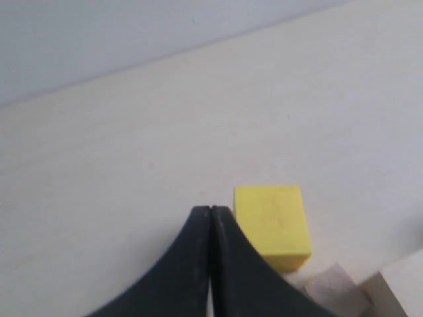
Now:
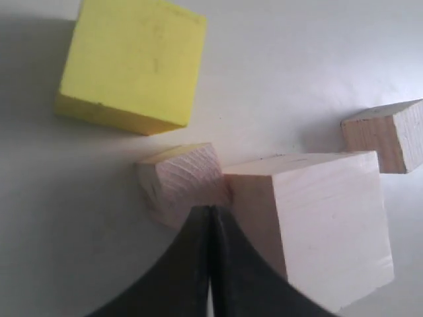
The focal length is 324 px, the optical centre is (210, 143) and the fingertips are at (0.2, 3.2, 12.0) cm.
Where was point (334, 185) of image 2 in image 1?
out of view
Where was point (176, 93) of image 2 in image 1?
[298, 235]
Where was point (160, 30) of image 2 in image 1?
[275, 202]
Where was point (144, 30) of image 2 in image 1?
[267, 205]
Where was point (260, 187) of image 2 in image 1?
[379, 283]
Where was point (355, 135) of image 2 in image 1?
out of view
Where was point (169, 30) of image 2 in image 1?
[280, 200]
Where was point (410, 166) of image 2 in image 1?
out of view
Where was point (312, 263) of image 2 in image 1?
out of view
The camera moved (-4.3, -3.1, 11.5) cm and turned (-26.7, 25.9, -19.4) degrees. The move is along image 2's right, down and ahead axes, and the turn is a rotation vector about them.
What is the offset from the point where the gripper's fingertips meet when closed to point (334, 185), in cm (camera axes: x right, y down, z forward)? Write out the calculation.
Match in image 1: out of view, so can't triangulate
Depth by eye ~ 17.8 cm
Right of the camera = (x - centre x) * depth / focal length = (334 - 210) * 17.8 / 324 = 6.8 cm
Down from the camera = (y - centre y) * depth / focal length = (185 - 143) * 17.8 / 324 = 2.3 cm
Offset = (right, down, depth) - fingertips = (6.8, 2.3, 17.8) - (0.2, 3.2, 12.0) = (6.6, -0.9, 5.8) cm
If I closed now, would that point be between the fingertips? no
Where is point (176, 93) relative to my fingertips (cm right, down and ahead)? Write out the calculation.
Match in image 1: (298, 235)
Lens distortion: small
Without the rotation = (298, 235) rotated by (26.7, -25.9, 19.4) degrees = (140, 79)
Parallax in x = 140 - 176 = -36 px
Pixels from centre = 140 - 210 = -70 px
Depth = (focal length * move right - pixels from centre * move ahead) / parallax = (324 * (-4.3) - (-70) * 11.5) / (-36) = (-1393.2 - (-805)) / (-36) = -588.2 / (-36) = 16.3 cm
Right of the camera = (x - centre x) * depth / focal length = (176 - 210) * 16.3 / 324 = -1.7 cm
Down from the camera = (y - centre y) * depth / focal length = (93 - 143) * 16.3 / 324 = -2.5 cm
Offset = (right, down, depth) - fingertips = (-1.7, -2.5, 16.3) - (0.2, 3.2, 12.0) = (-1.9, -5.7, 4.3) cm
If I closed now, would that point be between the fingertips? no
